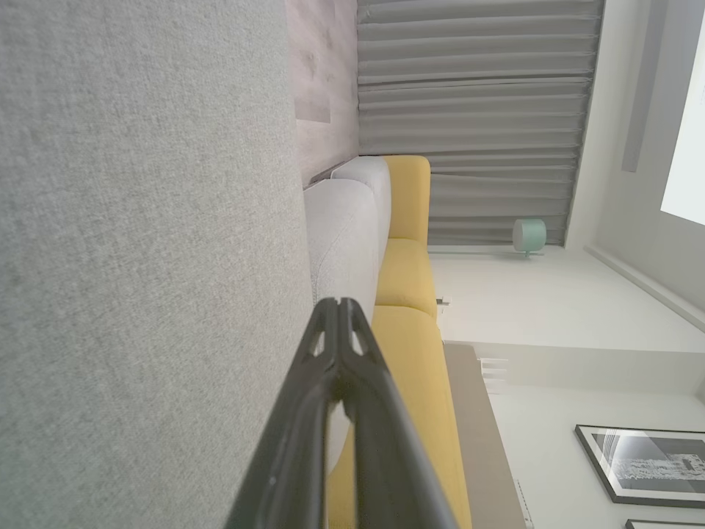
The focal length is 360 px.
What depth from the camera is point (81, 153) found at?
116 mm

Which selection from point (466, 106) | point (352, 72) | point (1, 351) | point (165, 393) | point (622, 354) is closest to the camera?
point (1, 351)

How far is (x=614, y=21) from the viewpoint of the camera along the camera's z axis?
2980 mm

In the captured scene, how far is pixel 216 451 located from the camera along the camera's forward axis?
0.642 feet

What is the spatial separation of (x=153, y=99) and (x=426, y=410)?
44.37 inches

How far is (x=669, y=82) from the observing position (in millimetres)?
2659

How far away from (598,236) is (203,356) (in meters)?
4.129

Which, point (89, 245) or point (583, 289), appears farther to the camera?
point (583, 289)

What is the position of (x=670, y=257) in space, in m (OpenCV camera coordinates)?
(2.236, -0.049, 2.561)

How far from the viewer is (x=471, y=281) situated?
112.77 inches

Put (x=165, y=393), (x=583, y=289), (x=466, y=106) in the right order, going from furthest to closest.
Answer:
(x=466, y=106), (x=583, y=289), (x=165, y=393)

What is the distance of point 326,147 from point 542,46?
234.6cm

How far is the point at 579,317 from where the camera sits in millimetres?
2276

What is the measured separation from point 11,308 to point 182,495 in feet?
0.413

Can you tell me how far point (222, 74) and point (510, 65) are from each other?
3.714 meters

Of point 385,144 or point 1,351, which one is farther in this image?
point 385,144

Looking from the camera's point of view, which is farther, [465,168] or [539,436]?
[465,168]

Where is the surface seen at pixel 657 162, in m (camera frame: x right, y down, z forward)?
(2.289, -0.765, 2.750)

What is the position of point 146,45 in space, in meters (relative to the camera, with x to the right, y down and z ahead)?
(-0.085, -0.091, 0.145)

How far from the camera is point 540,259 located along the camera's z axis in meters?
3.321

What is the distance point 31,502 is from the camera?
9.9 cm

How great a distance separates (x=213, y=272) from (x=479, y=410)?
1599 millimetres

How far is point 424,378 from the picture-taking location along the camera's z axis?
4.092 feet
